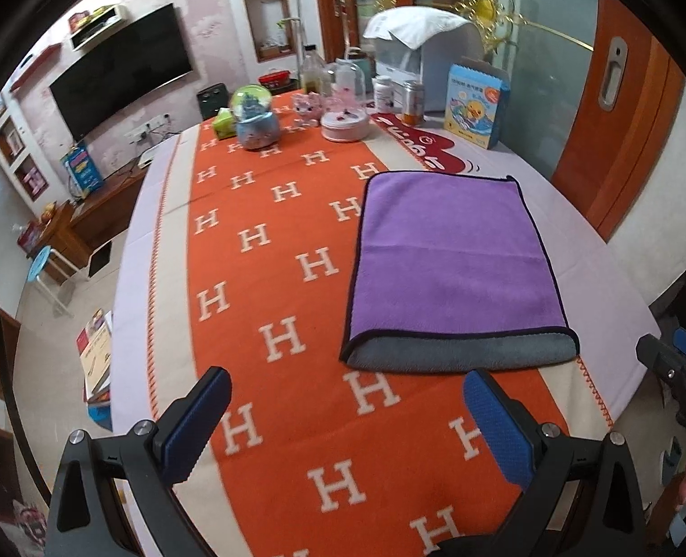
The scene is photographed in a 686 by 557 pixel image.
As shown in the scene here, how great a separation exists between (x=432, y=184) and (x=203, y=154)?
1.863 ft

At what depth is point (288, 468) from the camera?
0.229 metres

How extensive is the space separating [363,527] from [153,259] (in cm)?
50.7

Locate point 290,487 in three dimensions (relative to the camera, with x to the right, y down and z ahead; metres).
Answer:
(-0.054, 0.209, 0.216)

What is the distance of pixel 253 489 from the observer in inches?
8.48

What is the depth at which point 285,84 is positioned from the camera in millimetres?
1490

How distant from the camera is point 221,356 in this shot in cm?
30.5

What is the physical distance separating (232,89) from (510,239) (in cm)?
217.3

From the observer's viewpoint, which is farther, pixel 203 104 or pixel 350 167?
pixel 203 104

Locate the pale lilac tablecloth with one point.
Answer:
(585, 265)

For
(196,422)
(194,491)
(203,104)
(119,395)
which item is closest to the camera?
(196,422)

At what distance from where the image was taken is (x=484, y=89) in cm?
41.8

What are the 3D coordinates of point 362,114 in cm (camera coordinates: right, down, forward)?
(4.2, -36.0, 53.2)

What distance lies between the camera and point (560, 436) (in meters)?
0.056

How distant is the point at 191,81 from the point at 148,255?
6.300 feet

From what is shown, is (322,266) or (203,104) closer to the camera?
(322,266)

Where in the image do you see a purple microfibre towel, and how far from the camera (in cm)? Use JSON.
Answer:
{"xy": [454, 255], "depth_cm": 35.1}

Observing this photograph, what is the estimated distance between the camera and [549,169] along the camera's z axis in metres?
0.512

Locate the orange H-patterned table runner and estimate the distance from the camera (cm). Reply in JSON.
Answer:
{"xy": [274, 337], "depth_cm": 31.4}

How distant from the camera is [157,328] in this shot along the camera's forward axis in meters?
0.333
